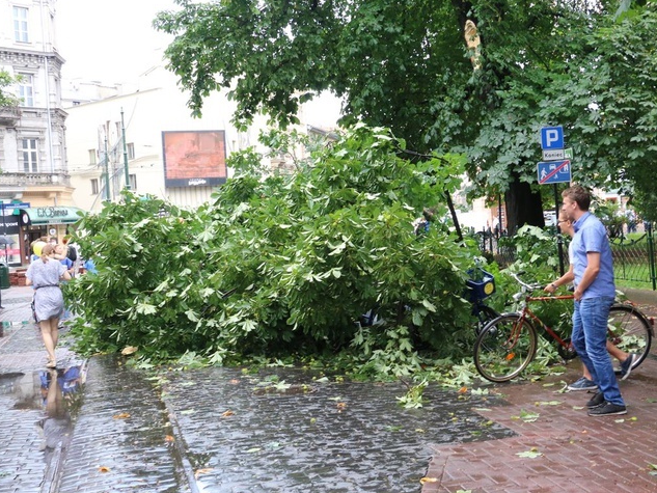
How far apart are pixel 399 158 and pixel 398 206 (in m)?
1.34

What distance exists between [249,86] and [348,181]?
10.6m

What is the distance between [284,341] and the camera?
10.3 metres

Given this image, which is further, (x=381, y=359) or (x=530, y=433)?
(x=381, y=359)

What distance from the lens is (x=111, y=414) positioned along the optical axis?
750cm

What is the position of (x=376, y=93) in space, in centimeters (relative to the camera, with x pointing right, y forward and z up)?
(112, 1869, 358)

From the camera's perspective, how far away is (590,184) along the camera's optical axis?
17.5 meters

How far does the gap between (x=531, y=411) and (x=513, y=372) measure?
1.41 m

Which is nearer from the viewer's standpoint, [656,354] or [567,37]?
[656,354]

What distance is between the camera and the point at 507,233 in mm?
20936

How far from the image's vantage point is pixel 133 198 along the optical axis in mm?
12156

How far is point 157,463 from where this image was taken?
574 centimetres

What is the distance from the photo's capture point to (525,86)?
1701cm

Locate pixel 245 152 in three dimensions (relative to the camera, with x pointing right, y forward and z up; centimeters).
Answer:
(-143, 1379, 163)

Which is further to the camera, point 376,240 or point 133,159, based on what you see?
point 133,159

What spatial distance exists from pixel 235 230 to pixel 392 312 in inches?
116

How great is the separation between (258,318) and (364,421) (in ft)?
11.0

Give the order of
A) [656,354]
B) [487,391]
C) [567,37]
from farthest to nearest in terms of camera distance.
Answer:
[567,37] > [656,354] > [487,391]

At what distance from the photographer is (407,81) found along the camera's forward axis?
65.2 ft

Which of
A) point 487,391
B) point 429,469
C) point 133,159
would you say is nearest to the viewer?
point 429,469

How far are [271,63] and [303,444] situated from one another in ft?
48.7

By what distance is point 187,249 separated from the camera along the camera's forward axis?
1144 cm

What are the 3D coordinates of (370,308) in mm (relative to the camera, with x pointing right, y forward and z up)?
(493, 9438, -738)
